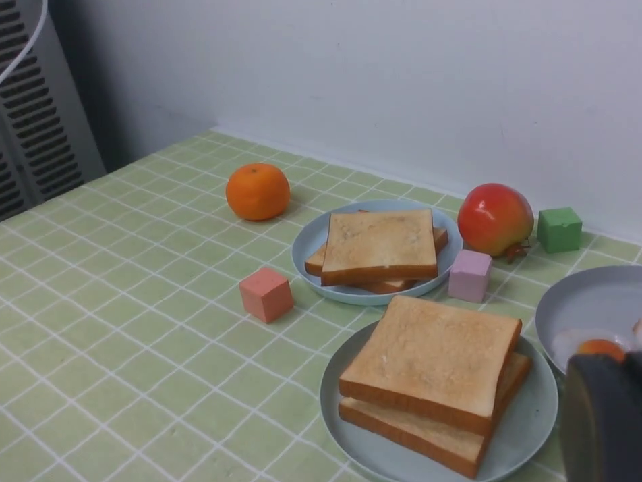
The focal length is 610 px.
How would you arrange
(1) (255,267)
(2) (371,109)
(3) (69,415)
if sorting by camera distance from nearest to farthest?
(3) (69,415) → (1) (255,267) → (2) (371,109)

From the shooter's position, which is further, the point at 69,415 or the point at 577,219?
the point at 577,219

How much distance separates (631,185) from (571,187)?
0.064 meters

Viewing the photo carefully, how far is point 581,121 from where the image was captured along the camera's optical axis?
61.3cm

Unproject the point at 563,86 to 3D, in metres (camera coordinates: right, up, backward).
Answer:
(0.245, 0.157, -0.608)

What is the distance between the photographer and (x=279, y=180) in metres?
0.754

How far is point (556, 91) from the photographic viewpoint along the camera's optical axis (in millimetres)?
616

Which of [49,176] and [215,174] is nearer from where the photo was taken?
[215,174]

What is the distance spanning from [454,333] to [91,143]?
34.72 inches

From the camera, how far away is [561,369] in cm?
48.5

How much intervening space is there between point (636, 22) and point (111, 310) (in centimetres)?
57.7

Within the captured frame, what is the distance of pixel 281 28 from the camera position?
0.831 metres

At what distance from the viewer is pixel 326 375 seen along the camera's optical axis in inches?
19.90

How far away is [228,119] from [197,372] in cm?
55.2

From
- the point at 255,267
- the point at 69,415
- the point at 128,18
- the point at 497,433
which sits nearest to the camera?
the point at 497,433

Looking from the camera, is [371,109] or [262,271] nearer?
[262,271]

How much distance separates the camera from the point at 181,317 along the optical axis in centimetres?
62.6

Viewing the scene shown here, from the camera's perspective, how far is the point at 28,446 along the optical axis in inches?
20.09

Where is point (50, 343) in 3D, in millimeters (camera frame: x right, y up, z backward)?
(-261, -100, -618)

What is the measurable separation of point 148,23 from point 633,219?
794 mm

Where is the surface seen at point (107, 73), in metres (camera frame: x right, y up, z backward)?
(-0.394, 0.311, -1.185)

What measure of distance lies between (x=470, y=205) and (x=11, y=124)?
787 mm

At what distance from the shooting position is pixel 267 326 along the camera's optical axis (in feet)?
1.962
